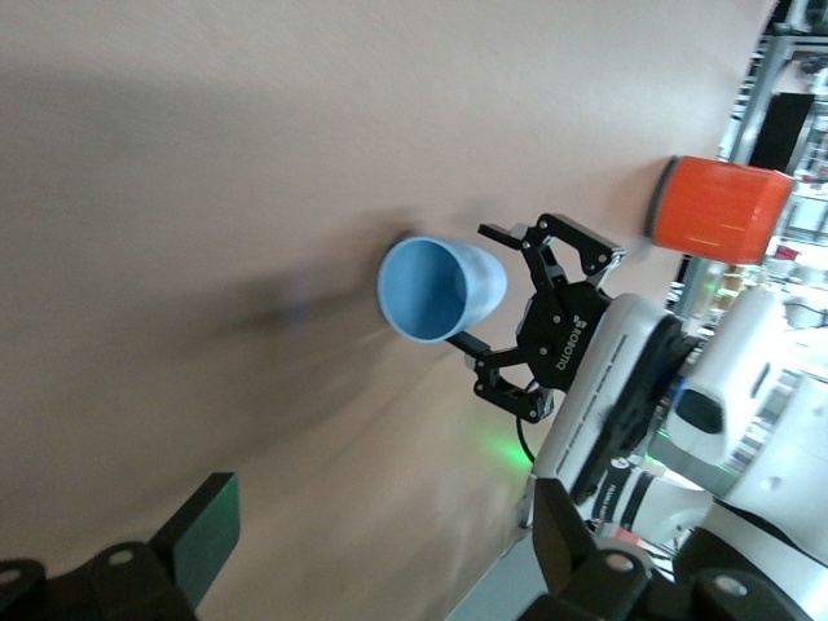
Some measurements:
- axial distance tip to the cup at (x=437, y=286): 26.9 cm.
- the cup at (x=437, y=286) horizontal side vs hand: Right.
